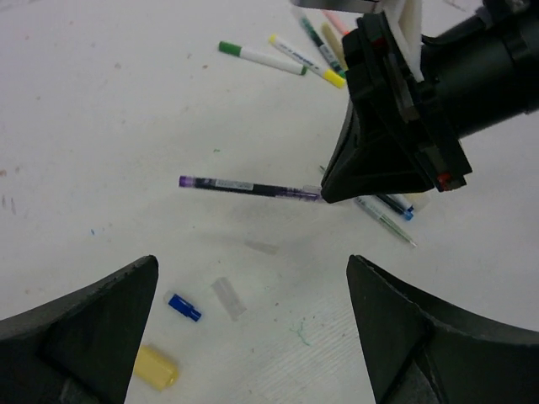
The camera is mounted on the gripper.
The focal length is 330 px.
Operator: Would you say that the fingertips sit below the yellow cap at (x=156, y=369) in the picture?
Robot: No.
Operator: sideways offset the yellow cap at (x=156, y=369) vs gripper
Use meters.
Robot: Something like 0.097 meters to the left.
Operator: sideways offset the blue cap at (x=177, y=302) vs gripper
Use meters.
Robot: Something like 0.085 meters to the left.
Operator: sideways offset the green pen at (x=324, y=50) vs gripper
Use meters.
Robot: Something like 0.082 meters to the right.
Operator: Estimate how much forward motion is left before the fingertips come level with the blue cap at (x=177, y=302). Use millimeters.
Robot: Close to 60 millimeters.
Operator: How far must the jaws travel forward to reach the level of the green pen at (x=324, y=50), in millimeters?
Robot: 390 millimeters more.
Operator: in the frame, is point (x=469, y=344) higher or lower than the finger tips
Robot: In the frame, point (x=469, y=344) appears lower than the finger tips.
